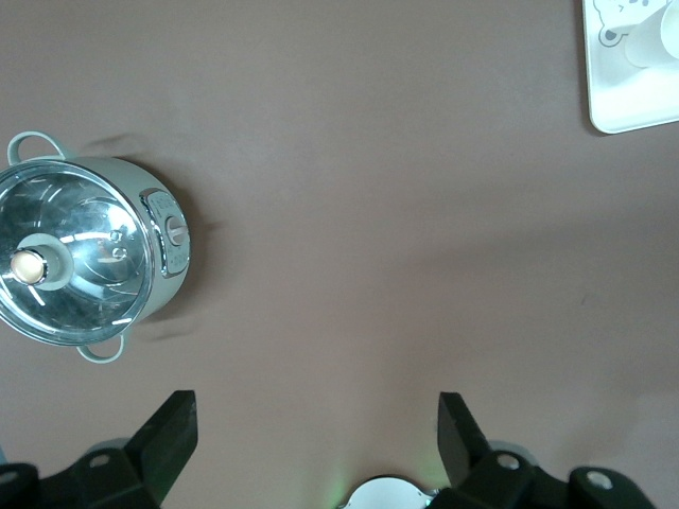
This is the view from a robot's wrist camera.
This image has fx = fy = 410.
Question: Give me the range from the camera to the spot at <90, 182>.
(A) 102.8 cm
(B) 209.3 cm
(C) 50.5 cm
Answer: C

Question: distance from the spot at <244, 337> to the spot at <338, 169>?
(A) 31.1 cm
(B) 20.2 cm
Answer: A

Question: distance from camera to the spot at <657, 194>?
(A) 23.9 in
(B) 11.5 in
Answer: A

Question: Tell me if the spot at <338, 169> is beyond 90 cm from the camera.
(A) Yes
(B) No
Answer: B

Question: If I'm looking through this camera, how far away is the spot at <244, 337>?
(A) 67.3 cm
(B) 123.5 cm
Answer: A

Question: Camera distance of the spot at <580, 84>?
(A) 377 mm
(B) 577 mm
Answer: B

